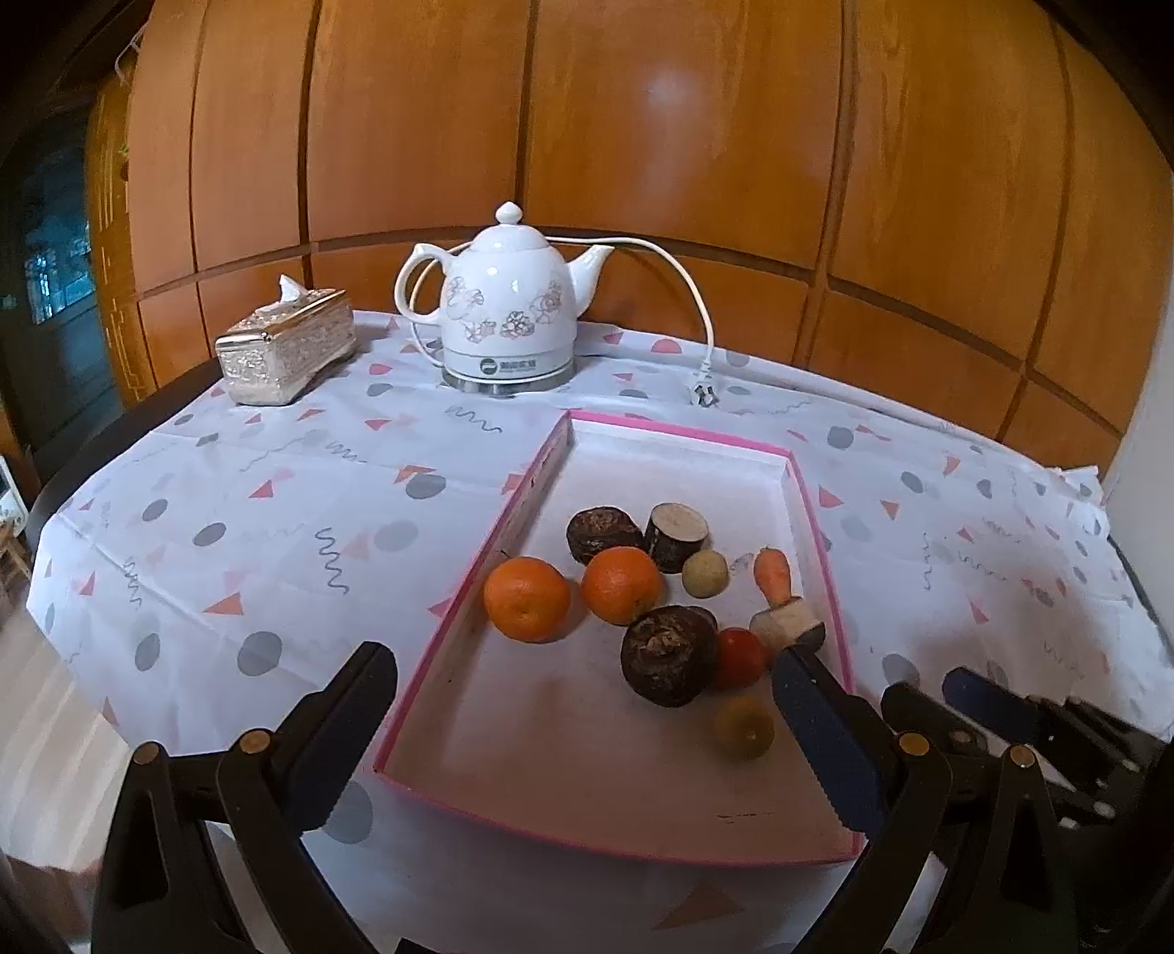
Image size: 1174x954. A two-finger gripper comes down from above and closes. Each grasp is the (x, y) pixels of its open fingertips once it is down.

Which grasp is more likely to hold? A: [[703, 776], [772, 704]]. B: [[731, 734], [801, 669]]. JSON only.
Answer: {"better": "A", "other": "finger_hits_object"}

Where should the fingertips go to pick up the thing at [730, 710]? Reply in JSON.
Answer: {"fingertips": [[663, 735], [806, 737]]}

